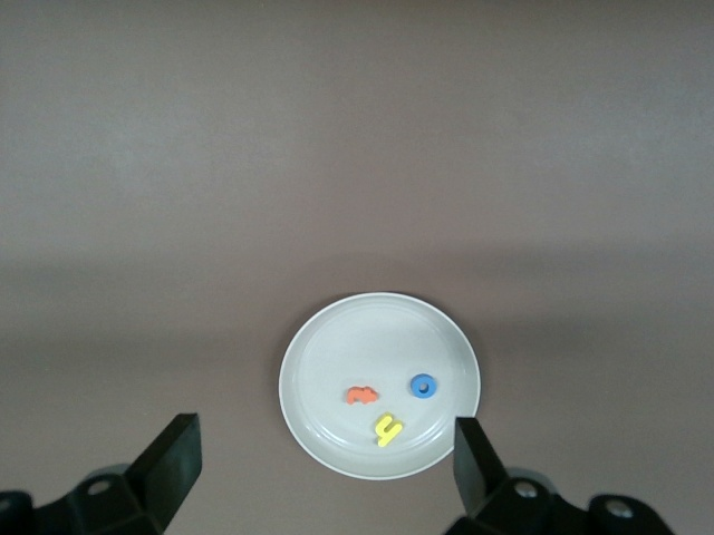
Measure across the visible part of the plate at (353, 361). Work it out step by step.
Physical size ≈ 19.9 cm
Edge pixels: (327, 465), (429, 304)
Size in pixels = √((429 - 327)² + (465 - 304)²) = 191 px
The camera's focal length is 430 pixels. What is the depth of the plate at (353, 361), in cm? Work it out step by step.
Distance = focal length × physical size / size in pixels = 430 × 19.9 / 191 = 44.8 cm
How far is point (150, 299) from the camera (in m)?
0.436
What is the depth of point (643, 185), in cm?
41.1
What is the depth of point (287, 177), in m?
0.414
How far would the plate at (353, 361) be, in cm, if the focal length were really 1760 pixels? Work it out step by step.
Distance = focal length × physical size / size in pixels = 1760 × 19.9 / 191 = 183.4 cm
